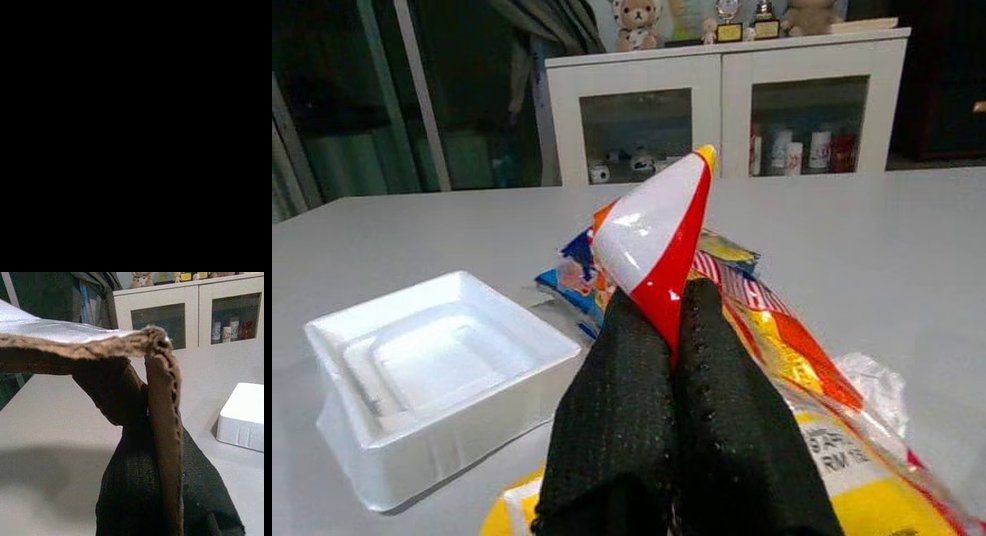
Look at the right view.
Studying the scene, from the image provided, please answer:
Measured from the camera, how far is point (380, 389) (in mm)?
245

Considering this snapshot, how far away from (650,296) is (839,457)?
61 mm

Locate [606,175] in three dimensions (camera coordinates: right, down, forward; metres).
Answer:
(-0.049, -0.194, 1.014)

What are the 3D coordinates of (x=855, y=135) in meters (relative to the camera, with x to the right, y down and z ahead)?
(0.480, -0.268, 0.950)

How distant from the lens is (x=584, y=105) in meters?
0.947

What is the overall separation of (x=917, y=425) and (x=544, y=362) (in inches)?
7.02

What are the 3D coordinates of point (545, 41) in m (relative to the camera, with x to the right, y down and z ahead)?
(-0.226, -0.601, 1.222)

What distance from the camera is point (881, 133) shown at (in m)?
0.910

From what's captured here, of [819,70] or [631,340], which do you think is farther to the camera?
[819,70]

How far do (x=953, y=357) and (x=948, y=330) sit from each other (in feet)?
0.106

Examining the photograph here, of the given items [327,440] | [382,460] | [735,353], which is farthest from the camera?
[327,440]

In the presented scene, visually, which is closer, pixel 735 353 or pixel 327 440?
pixel 735 353

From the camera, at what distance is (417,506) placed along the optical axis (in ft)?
0.620

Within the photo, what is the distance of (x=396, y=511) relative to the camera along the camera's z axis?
0.187 meters

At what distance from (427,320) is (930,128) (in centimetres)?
103.2

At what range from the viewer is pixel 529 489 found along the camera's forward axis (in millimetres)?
161

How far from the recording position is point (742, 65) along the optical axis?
2.921 ft

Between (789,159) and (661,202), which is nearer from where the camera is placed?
(661,202)

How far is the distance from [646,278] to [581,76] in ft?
3.060

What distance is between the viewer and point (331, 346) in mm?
260

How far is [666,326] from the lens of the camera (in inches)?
2.85

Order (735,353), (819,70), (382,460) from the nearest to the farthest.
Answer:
1. (735,353)
2. (382,460)
3. (819,70)

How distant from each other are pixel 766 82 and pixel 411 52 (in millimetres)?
1000
